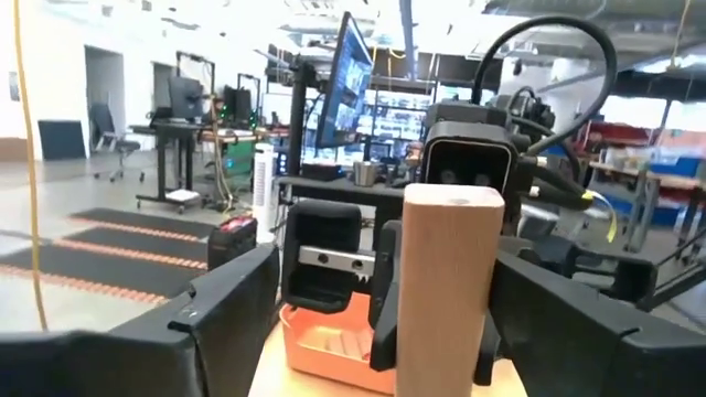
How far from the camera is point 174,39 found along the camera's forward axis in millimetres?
4938

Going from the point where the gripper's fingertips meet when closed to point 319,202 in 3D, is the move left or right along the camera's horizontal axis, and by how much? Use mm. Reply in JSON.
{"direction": "left", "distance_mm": 31}

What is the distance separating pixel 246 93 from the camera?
4.887m

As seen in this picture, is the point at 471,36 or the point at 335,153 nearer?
the point at 335,153

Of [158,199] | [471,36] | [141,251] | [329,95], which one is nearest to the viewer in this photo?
[329,95]

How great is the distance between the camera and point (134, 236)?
10.207ft

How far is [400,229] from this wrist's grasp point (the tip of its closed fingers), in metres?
0.063

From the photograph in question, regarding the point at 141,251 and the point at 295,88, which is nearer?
the point at 295,88

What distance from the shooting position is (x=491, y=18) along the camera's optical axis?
441.0 centimetres

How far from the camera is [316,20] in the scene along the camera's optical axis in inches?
191.58

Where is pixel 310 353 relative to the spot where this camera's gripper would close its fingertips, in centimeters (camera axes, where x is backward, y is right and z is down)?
(-38.6, -7.3, 19.1)

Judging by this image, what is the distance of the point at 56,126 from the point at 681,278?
20.309 ft

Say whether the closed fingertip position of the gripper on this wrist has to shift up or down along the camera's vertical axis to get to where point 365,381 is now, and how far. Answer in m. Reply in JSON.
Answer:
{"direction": "down", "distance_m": 0.222}

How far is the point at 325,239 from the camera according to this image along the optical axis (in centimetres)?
19.9

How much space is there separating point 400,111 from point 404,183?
3.720 m

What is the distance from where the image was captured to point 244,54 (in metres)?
5.036

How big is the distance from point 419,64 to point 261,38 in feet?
7.307

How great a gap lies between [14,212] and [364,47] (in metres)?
3.837

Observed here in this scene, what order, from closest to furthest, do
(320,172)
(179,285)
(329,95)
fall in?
1. (329,95)
2. (320,172)
3. (179,285)

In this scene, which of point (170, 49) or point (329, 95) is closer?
point (329, 95)

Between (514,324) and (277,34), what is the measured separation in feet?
18.144

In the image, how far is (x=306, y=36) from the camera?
4.957 meters

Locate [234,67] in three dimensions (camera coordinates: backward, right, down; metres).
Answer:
(-5.051, -1.726, -1.908)

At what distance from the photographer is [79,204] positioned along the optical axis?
12.368 feet

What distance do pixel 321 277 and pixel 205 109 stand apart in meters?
4.379

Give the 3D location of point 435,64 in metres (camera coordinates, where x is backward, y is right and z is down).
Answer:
(-4.861, 1.079, -1.879)

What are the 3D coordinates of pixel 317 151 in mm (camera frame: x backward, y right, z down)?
(-1216, -132, -172)
